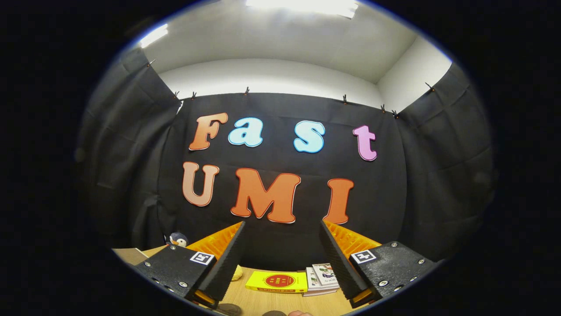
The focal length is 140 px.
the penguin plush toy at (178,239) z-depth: 465 mm
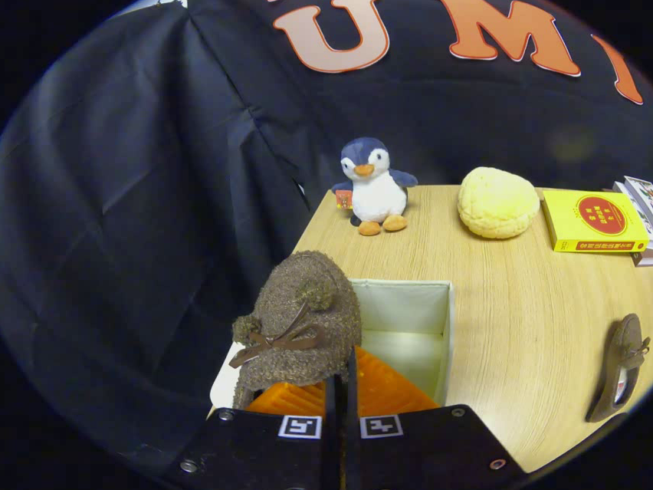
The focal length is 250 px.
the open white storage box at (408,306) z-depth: 270 mm
